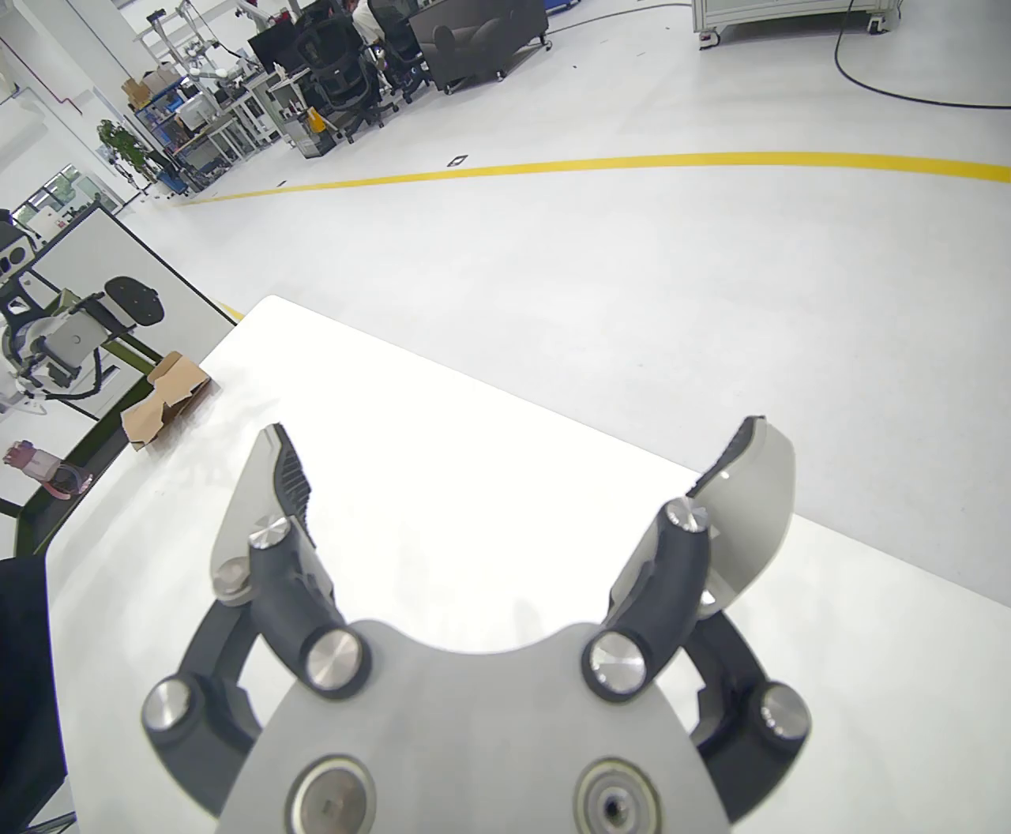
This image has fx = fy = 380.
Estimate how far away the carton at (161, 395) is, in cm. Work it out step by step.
Physical span ≈ 14.5 cm
Edge pixels: (126, 434), (192, 363)
Span in the image = √((192 - 126)² + (434 - 363)²) = 97 px
Depth = focal length × physical span / span in the image = 380 × 14.5 / 97 = 56.8 cm
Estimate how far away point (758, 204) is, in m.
1.222
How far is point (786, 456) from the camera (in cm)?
8.0
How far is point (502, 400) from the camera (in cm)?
35.9
